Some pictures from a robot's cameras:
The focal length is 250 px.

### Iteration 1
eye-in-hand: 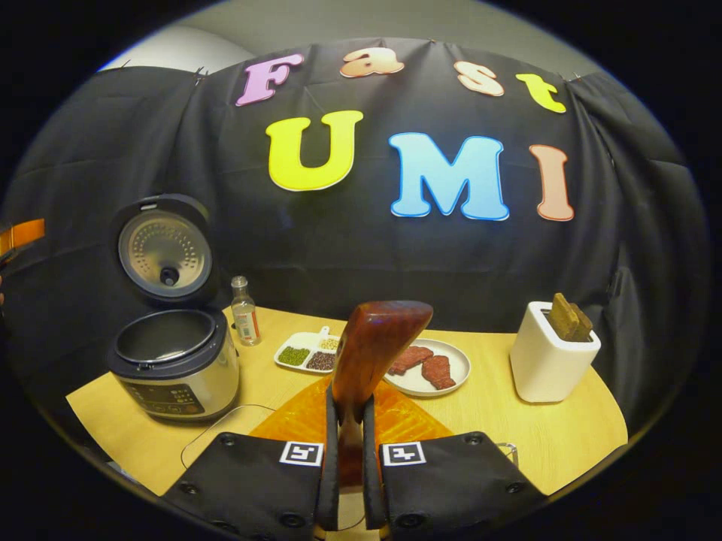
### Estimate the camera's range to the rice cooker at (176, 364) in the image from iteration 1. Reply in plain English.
I'd estimate 23 cm.


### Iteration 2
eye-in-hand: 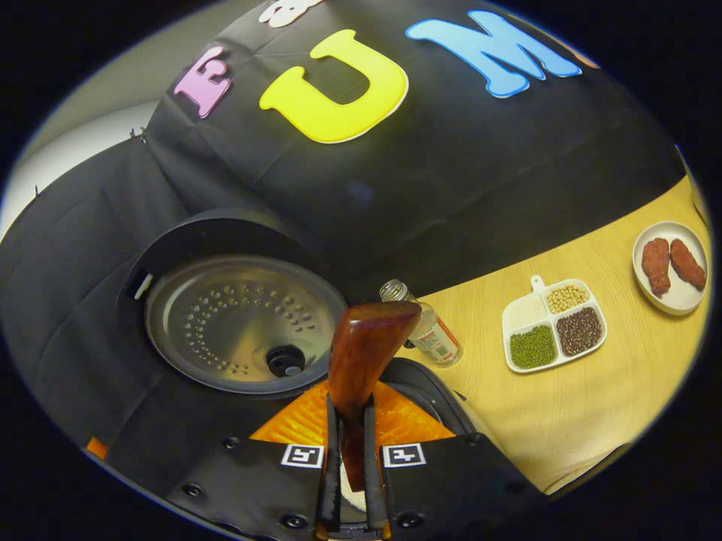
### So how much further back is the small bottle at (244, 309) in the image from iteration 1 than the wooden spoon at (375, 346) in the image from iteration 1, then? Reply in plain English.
Roughly 45 cm.


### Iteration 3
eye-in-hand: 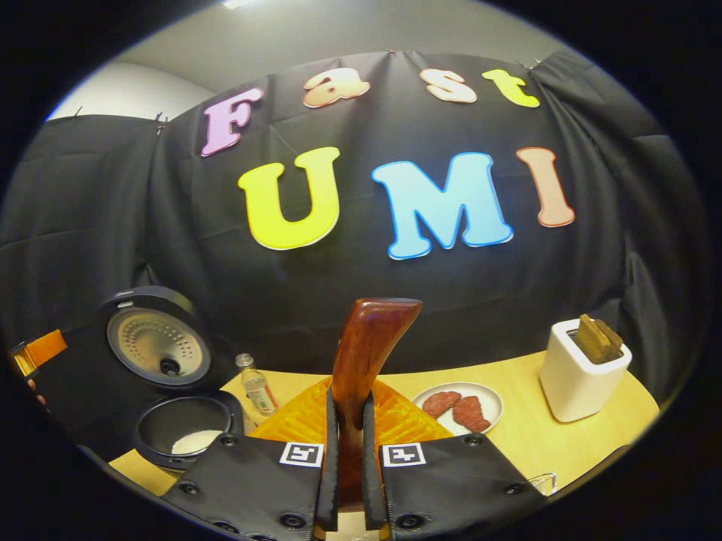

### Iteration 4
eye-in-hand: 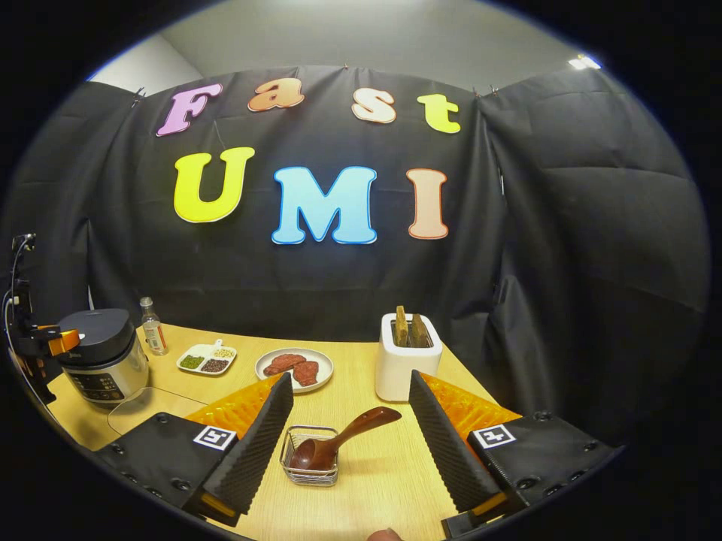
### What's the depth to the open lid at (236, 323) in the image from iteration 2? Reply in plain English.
Its depth is about 18 cm.

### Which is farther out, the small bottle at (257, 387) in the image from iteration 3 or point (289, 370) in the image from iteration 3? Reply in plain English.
Farther: point (289, 370) in the image from iteration 3

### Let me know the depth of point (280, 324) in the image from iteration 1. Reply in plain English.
It's about 70 cm away.

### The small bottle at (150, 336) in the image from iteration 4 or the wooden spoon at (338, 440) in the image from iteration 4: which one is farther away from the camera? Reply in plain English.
The small bottle is deeper.

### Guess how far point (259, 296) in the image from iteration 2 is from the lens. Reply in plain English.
The depth is 17 cm.

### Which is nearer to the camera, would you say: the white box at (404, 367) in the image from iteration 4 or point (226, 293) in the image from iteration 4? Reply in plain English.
The white box at (404, 367) in the image from iteration 4 sits closer.

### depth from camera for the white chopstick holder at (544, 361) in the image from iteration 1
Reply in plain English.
The camera is 30 cm from the white chopstick holder at (544, 361) in the image from iteration 1.

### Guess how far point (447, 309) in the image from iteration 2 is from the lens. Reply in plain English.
It's 52 cm away.

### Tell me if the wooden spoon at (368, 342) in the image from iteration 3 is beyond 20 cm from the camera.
Nope.

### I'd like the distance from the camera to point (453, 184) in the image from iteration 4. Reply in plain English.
Maybe 89 cm.

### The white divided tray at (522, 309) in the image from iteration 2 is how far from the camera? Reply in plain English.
The camera is 35 cm from the white divided tray at (522, 309) in the image from iteration 2.

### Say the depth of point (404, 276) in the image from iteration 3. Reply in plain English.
Somewhere near 67 cm.

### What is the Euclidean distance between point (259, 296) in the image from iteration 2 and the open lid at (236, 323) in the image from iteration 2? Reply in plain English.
4 cm or so.

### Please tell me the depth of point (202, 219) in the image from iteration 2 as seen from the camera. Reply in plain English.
I'd estimate 12 cm.

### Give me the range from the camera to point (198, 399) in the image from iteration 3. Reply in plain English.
About 31 cm.

